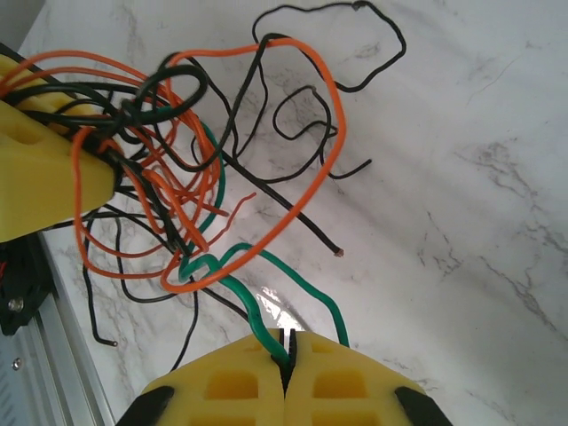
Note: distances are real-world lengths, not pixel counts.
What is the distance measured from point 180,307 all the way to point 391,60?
0.608 ft

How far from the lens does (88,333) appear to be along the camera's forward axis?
26.0 centimetres

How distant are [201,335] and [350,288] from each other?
9.6 centimetres

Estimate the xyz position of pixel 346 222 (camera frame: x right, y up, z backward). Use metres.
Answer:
(0.031, -0.003, -0.172)

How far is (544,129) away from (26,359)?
392 millimetres

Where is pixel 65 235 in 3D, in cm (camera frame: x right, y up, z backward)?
(-19.2, -1.7, -30.5)

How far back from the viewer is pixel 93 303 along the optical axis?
0.264 metres

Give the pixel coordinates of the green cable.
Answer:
(253, 315)

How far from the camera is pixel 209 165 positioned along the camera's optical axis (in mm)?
120

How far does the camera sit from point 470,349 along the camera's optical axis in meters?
0.135

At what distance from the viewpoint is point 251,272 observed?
19.5 centimetres

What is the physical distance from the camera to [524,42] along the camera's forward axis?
14.7cm

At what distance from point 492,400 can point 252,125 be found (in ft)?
0.594

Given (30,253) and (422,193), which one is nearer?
(422,193)

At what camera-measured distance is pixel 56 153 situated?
0.109 meters

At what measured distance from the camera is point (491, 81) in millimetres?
151

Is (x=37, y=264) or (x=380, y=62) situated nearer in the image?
(x=380, y=62)

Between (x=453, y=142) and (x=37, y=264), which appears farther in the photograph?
(x=37, y=264)
